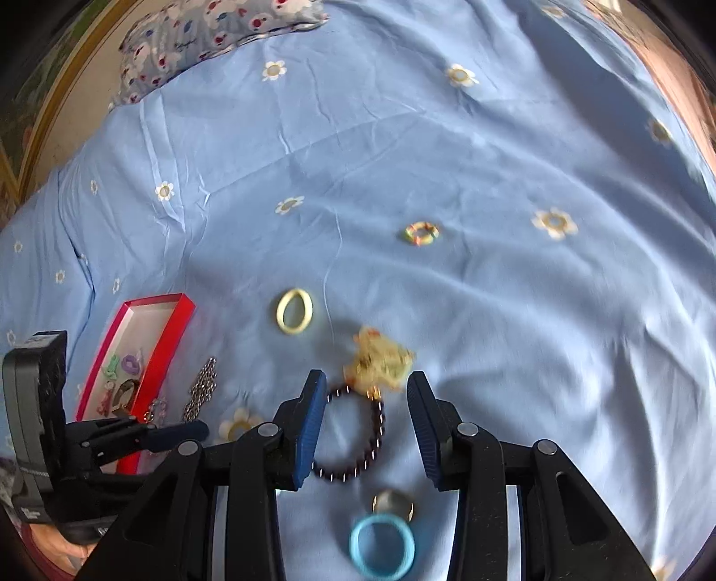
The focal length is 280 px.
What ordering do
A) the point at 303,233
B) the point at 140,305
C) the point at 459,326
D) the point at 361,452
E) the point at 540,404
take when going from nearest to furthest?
the point at 540,404 → the point at 361,452 → the point at 459,326 → the point at 303,233 → the point at 140,305

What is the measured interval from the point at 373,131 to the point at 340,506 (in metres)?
0.437

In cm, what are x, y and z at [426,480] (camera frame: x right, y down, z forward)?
(3.3, 9.3, 12.3)

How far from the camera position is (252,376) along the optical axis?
0.214m

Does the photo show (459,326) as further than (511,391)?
Yes

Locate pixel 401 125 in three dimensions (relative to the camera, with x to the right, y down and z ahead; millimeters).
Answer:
(55, -264, 335)

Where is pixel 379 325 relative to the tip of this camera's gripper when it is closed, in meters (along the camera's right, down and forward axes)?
(0.010, -0.023, 0.063)

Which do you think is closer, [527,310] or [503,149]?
[527,310]

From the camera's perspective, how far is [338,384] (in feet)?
0.605

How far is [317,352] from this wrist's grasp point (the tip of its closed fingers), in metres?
0.084

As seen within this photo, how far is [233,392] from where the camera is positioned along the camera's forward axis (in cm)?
21.1

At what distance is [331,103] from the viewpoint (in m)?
0.357

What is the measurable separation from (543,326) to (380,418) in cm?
11.8

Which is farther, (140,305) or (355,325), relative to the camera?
(140,305)

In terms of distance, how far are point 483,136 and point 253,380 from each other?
40.1cm

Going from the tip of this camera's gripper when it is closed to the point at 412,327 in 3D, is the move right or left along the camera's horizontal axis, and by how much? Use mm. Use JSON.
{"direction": "right", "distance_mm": 31}

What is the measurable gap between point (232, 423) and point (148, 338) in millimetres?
242

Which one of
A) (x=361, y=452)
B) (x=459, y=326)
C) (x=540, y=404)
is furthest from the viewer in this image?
(x=459, y=326)

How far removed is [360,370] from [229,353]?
0.148 meters

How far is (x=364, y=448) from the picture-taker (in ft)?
0.489

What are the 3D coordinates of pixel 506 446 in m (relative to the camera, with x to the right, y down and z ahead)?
(0.046, 0.045, 0.071)

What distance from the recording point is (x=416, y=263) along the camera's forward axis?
0.706ft

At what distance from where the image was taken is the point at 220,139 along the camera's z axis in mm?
405

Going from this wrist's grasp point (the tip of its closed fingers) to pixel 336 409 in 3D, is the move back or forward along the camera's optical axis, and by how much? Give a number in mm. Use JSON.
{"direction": "forward", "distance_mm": 43}

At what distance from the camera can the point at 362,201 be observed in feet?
1.017

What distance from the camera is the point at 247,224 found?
0.380m

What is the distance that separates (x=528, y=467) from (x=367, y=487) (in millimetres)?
101
